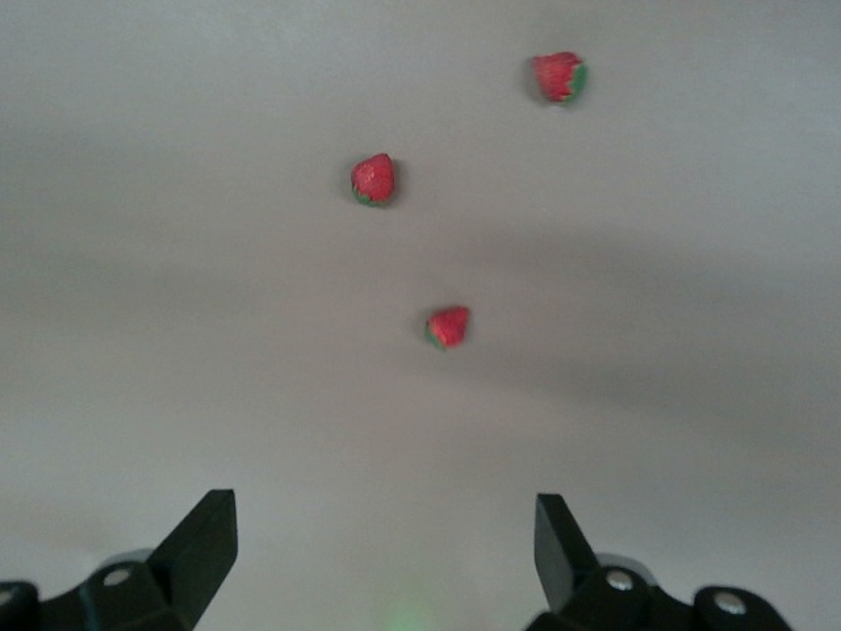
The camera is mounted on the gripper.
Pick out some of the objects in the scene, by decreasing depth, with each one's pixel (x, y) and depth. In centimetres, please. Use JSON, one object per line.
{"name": "red strawberry", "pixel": [447, 327], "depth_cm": 40.1}
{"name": "red strawberry", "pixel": [372, 179], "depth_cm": 35.3}
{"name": "red strawberry", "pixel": [560, 76], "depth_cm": 32.7}

